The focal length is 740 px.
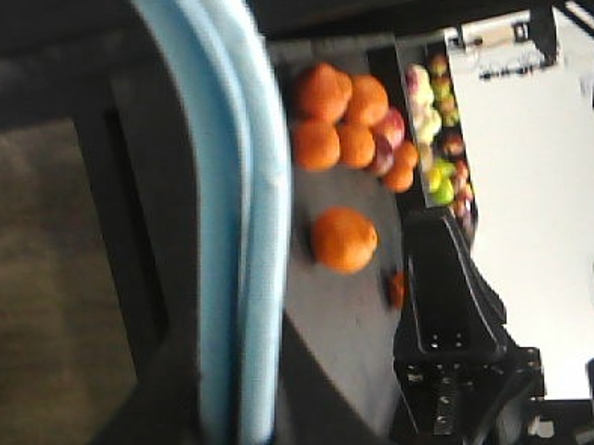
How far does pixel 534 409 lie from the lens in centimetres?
37.8

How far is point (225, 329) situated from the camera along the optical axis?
89mm

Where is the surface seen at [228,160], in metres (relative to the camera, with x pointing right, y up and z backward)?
(-0.008, 0.007, -0.083)

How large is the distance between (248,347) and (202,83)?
0.029 m

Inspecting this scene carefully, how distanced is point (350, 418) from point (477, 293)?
0.309 m

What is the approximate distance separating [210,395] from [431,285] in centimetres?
31.1

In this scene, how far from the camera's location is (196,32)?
0.258ft

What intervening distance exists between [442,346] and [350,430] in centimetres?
30.4

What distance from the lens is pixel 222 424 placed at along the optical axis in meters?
0.079

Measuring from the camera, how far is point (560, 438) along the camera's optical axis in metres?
0.387

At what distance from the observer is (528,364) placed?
0.367 metres

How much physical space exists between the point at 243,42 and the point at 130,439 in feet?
0.145

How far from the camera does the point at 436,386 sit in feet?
1.208

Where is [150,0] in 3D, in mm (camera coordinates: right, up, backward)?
(-16, 24, -78)

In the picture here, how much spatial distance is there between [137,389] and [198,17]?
0.044m

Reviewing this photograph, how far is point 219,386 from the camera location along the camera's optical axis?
0.085 m

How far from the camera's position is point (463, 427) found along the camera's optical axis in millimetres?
349

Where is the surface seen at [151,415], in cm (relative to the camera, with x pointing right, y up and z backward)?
(-1.6, -2.1, -8.1)
